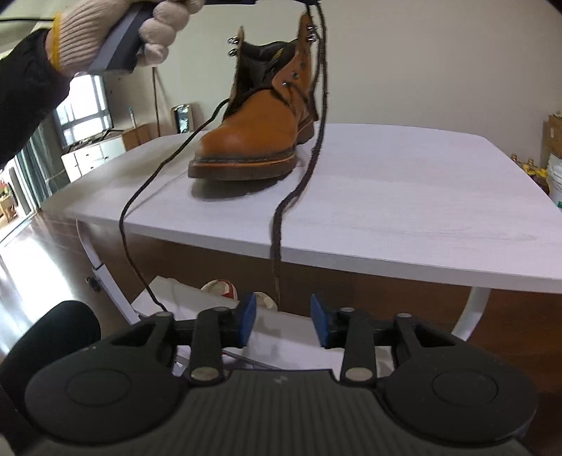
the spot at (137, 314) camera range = 535 millimetres.
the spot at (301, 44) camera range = 236 millimetres.
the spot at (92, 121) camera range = 2024 millimetres.
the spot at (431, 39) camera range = 1034 millimetres.
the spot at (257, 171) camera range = 206 millimetres.
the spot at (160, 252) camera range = 1356 millimetres.
